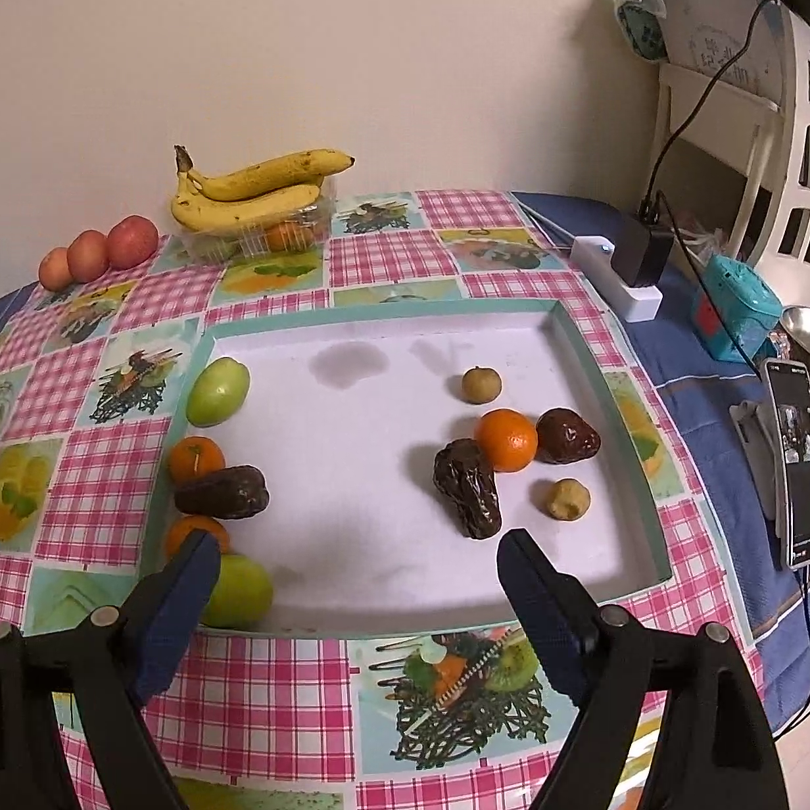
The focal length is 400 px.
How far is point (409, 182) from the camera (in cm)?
48.8
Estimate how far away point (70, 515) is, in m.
0.247
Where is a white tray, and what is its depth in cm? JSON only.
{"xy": [352, 405], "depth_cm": 27.6}
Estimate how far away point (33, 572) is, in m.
0.218
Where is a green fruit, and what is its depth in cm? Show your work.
Pixel: (217, 396)
Endpoints: (201, 426), (234, 360)
Span in pixels = sqrt((234 - 201)**2 + (426 - 360)**2) = 74 px
Physical span ~ 5.1 cm
Depth = focal length * physical span / span in pixels = 400 * 5.1 / 74 = 27.6 cm
